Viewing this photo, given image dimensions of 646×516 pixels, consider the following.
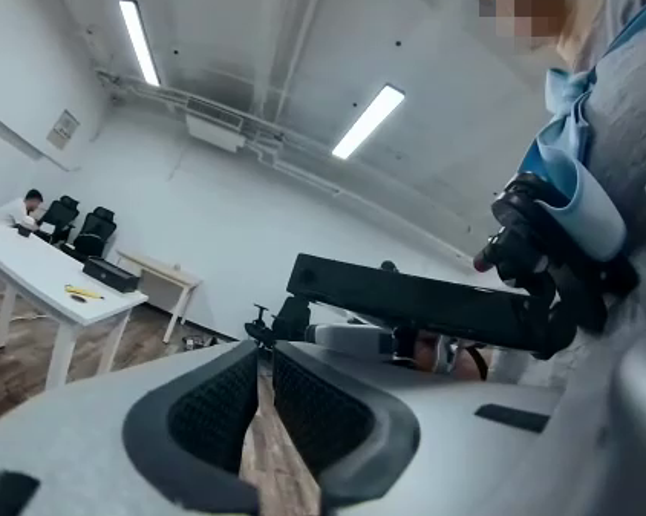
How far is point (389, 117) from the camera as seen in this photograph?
293.2 centimetres

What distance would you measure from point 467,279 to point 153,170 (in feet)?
22.36

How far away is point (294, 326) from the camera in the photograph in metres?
3.14

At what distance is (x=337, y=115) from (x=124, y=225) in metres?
3.71

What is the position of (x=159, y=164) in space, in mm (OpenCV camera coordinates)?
(-2600, -1503, 2948)

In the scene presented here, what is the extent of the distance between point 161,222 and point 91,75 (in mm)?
2711

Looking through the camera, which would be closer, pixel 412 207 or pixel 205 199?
pixel 205 199

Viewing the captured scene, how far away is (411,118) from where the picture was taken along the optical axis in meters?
2.87

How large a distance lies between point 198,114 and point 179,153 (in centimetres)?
90.9

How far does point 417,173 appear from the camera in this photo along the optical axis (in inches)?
159.54

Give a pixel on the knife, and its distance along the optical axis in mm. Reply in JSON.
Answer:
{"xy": [84, 293], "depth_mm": 560}

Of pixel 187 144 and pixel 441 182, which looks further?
pixel 441 182

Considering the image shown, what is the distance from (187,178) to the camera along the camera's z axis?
3.13 m

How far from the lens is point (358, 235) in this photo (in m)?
4.21

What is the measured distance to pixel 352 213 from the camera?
419.7 centimetres

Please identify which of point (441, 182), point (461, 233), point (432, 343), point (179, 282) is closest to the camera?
point (432, 343)

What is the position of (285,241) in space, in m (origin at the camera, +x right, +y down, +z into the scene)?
(-0.596, -0.268, 3.693)

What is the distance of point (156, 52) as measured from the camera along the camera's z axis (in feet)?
6.33
